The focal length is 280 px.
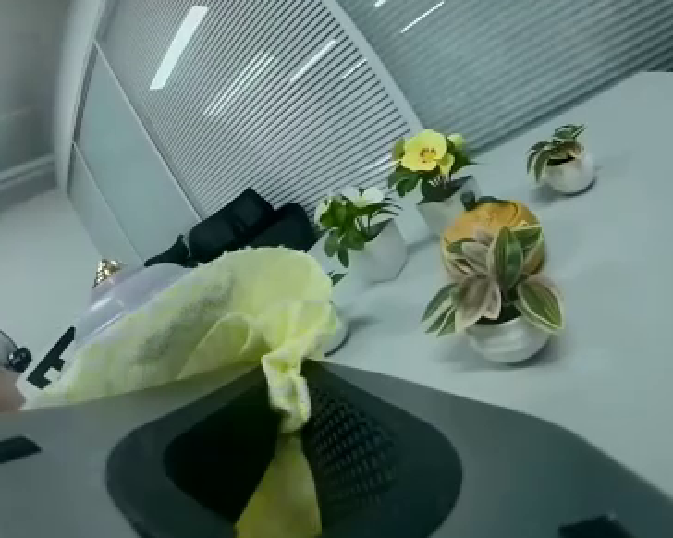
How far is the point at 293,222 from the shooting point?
0.919m

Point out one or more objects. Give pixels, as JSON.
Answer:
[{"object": "yellow cloth", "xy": [191, 317]}]

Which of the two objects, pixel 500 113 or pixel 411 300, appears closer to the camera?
pixel 411 300

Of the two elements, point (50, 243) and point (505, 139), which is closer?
point (505, 139)

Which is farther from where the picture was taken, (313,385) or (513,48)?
(513,48)

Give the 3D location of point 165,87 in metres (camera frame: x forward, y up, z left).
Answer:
(0.950, 0.821, 0.767)

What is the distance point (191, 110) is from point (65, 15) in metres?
1.588

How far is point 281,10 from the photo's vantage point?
627 millimetres

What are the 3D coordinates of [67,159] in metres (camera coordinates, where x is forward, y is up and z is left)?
(1.761, 0.961, 2.533)

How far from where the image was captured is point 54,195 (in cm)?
216.1

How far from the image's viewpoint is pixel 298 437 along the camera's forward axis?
0.349ft

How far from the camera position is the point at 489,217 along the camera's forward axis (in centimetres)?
23.9

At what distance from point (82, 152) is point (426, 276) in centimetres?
272.4

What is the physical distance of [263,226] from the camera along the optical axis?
3.226ft

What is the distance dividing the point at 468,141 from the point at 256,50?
73.9cm

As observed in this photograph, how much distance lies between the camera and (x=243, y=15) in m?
0.668

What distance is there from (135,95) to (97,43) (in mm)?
535

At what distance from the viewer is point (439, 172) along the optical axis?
312mm
